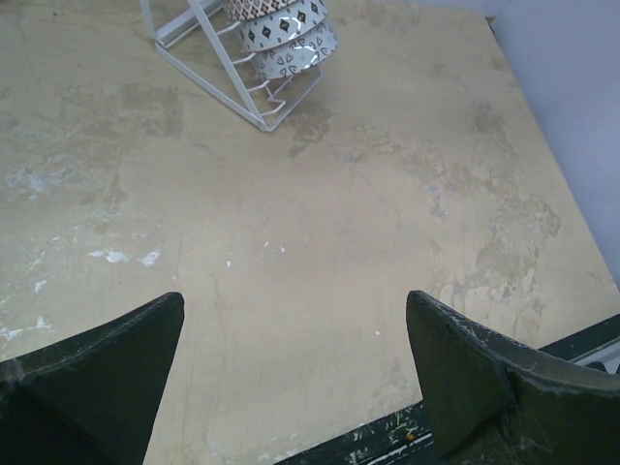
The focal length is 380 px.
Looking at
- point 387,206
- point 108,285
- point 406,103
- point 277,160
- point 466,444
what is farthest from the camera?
point 406,103

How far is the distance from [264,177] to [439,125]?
0.35 metres

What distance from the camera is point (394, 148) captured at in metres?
0.61

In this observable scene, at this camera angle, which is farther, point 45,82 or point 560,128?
point 560,128

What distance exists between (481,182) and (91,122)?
0.60m

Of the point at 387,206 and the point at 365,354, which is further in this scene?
the point at 387,206

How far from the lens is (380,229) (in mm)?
550

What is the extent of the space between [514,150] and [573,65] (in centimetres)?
21.8

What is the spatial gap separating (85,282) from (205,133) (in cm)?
23.5

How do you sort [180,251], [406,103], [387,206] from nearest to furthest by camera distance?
[180,251], [387,206], [406,103]

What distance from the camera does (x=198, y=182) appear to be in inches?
18.65

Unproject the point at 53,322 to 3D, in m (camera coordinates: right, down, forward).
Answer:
(-0.260, 0.086, 0.371)

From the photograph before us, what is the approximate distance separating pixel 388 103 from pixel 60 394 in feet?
2.14

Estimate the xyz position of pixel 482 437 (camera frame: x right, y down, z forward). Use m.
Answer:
(0.038, 0.045, 0.084)

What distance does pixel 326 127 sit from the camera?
57.7 centimetres

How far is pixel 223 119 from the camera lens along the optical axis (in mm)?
517

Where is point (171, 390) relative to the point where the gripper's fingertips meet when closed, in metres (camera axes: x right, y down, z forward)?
(-0.140, 0.136, 0.240)

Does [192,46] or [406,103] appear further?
[406,103]

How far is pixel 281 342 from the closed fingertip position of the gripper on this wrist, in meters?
0.32

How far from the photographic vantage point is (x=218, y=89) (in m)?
0.53

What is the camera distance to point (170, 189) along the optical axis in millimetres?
458

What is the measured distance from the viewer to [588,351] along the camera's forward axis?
621mm

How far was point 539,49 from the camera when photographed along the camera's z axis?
0.80 meters

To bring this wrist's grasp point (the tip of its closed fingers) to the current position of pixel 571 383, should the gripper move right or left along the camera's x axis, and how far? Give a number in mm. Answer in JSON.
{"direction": "right", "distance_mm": 49}

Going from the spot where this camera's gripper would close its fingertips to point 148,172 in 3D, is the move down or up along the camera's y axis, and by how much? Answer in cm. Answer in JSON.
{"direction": "up", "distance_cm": 10.1}

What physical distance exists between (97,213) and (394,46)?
0.59m

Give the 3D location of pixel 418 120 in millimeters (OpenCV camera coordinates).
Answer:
(182, -202, 657)
